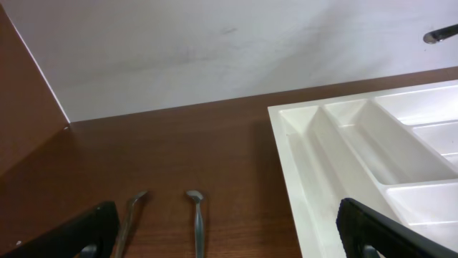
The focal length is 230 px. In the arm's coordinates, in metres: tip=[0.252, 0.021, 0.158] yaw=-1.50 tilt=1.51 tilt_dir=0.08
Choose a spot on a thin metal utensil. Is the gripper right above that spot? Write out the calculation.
Thin metal utensil: pixel (195, 194)
Where the gripper would land: below the image
Offset right in the image ≈ -0.078 m
Offset up in the image ≈ 0.177 m
Image right, in the arm's axes = (cos(yaw), sin(yaw)) = (cos(-1.50), sin(-1.50)) = (0.071, -0.997)
Image up, in the arm's axes = (-sin(yaw), cos(yaw)) = (0.997, 0.071)
Move = offset right × image right + offset up × image up = -0.078 × (0.071, -0.997) + 0.177 × (0.997, 0.071) = (0.171, 0.090) m
Target = tip + move = (0.252, 0.021) + (0.171, 0.090) = (0.423, 0.111) m
Distance to move = √(0.171² + 0.090²) = 0.193 m
Lined up (within 0.02 m)? 0.193 ≥ 0.02, so no
